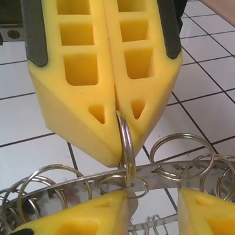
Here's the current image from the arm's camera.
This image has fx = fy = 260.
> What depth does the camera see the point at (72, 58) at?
8 cm.
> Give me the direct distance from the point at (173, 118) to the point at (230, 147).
Roughly 10 cm.
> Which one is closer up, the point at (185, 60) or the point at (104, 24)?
The point at (104, 24) is the nearer one.
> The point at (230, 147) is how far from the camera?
38 cm from the camera.
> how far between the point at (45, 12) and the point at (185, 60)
~49 cm
